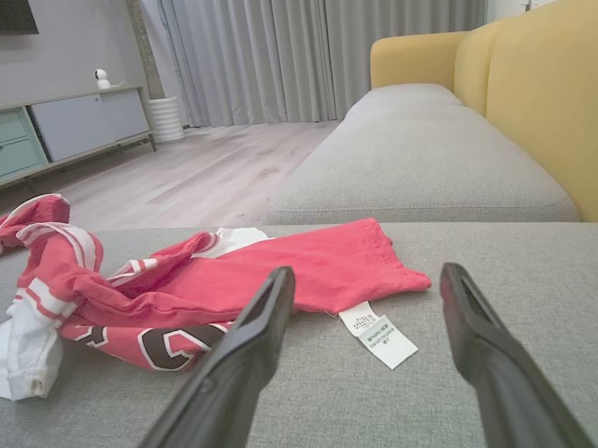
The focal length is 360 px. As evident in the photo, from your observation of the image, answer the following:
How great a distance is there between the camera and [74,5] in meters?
2.883

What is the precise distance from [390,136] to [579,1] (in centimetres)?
47.9

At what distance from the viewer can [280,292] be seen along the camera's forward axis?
0.099 meters

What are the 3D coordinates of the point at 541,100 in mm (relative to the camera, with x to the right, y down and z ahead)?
(564, -294, 781)

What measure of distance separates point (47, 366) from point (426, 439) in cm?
23.1

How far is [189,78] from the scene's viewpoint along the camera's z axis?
13.336 feet

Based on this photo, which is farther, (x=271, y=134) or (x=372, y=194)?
(x=271, y=134)

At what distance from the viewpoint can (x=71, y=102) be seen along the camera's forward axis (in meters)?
2.435

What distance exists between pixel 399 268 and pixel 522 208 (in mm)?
350

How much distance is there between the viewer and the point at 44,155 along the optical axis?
2291 mm

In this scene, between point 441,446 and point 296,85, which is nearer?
point 441,446

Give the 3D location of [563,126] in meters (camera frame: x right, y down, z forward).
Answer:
(0.526, -0.199, 0.656)

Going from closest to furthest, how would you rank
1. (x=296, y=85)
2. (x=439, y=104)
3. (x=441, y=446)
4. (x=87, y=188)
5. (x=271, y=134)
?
(x=441, y=446)
(x=439, y=104)
(x=87, y=188)
(x=271, y=134)
(x=296, y=85)

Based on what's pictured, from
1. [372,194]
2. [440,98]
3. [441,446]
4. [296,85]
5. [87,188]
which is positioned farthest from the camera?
[296,85]

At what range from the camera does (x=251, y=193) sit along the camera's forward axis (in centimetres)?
187.3

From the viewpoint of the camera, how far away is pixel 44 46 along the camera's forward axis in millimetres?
2675

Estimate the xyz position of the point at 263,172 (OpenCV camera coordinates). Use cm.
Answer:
(-19.7, -29.5, 219.3)

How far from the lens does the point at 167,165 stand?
2.660 m

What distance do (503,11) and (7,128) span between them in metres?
3.025

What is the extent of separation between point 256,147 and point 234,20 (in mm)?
1586

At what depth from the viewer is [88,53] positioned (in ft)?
9.809

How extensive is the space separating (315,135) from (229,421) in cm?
311.4

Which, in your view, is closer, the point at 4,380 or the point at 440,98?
the point at 4,380
